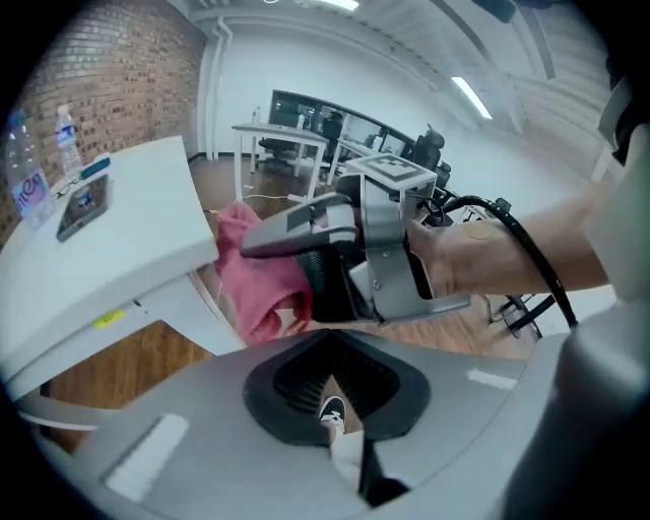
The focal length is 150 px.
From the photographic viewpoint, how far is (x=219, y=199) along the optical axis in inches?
53.87

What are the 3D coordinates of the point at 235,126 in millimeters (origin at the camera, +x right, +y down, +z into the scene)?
(-708, -996, 848)

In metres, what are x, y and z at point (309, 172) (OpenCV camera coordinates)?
(-0.341, -1.533, 2.550)

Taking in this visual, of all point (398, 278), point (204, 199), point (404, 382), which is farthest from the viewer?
point (204, 199)

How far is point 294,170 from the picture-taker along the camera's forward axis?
2434 mm

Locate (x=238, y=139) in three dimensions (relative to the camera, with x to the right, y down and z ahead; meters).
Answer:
(-0.719, -0.939, 0.943)

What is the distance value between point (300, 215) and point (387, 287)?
82mm

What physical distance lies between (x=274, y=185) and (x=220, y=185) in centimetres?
68.6

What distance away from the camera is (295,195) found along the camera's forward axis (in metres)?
1.736

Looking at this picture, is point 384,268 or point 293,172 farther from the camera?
point 293,172

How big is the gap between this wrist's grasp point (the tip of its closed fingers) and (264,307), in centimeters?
5.9

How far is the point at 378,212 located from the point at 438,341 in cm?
131.7

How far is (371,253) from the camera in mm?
103

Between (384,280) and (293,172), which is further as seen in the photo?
(293,172)

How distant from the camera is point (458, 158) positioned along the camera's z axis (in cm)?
223.4

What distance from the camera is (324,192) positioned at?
82.23 inches

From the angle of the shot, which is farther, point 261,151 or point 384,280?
point 261,151

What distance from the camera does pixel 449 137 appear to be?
216.1cm

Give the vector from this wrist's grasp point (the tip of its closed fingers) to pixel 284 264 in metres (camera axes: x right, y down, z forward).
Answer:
(-0.042, -0.047, 0.008)

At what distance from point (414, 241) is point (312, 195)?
1.576m

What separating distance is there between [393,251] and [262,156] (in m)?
3.276

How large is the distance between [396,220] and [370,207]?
0.80 inches

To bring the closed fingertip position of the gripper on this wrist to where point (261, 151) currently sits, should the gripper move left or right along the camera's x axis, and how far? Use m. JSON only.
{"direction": "left", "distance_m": 1.279}

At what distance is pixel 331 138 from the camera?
7.494 feet

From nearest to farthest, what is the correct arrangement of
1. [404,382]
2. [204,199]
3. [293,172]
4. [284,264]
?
[404,382]
[284,264]
[204,199]
[293,172]

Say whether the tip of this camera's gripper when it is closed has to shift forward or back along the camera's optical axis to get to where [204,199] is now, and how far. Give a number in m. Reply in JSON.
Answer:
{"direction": "forward", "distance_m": 1.200}

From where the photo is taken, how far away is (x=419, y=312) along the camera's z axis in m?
0.085
